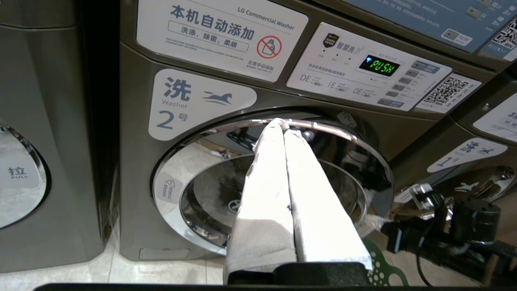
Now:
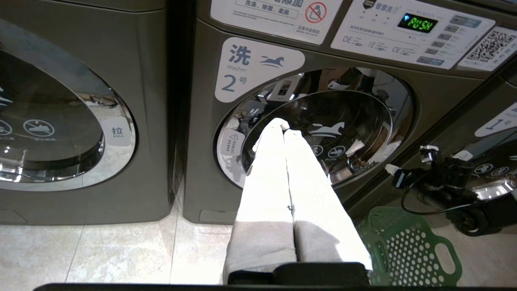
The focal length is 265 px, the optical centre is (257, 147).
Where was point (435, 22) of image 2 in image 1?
[397, 65]
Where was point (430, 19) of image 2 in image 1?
[392, 62]
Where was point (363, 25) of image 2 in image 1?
[323, 64]
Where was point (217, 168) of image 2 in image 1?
[154, 209]
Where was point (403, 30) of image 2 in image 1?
[365, 71]
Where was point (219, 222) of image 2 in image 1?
[164, 259]
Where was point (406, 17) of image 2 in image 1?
[368, 59]
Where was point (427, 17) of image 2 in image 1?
[389, 60]
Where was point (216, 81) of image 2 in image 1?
[149, 117]
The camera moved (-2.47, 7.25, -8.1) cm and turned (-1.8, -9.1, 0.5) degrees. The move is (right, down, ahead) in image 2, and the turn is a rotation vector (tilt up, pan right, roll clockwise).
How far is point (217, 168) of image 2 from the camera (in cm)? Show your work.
Same point in image 1: (154, 209)
Lens distortion: small
Without the rotation = (154, 209) rotated by (1.8, 9.1, -0.5) degrees = (201, 198)
Shift in y = 198 - 168 = 30 px
Pixels from centre = 198 - 147 = 51 px
Depth = (focal length × move down - pixels from centre × move ahead) / shift = (265 × 7.25 - 51 × (-8.1)) / 30 = (1921.25 - (-413.1)) / 30 = 2334.35 / 30 = 77.8 cm
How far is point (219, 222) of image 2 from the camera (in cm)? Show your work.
Same point in image 1: (164, 259)
Lens distortion: small
Without the rotation = (164, 259) rotated by (1.8, 9.1, -0.5) degrees = (211, 246)
Shift in y = 246 - 222 = 24 px
Pixels from centre = 246 - 147 = 99 px
Depth = (focal length × move down - pixels from centre × move ahead) / shift = (265 × 7.25 - 99 × (-8.1)) / 24 = (1921.25 - (-801.9)) / 24 = 2723.15 / 24 = 113.5 cm
